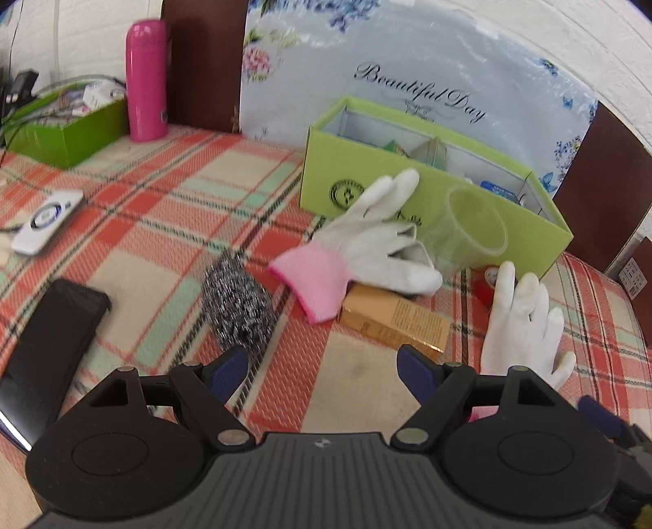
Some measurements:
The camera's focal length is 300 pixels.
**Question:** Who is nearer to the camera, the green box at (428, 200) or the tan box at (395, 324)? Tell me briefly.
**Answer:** The tan box.

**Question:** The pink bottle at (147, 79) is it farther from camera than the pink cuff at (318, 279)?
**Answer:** yes

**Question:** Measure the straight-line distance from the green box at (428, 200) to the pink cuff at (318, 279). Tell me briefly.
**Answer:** Straight line: 12 cm.

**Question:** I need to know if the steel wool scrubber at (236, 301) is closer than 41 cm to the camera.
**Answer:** yes

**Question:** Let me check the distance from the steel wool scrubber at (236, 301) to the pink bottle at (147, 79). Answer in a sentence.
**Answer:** I'd say 37 cm.

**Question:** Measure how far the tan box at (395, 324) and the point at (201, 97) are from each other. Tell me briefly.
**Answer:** About 43 cm.

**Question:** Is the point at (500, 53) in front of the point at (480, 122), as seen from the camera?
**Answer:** yes

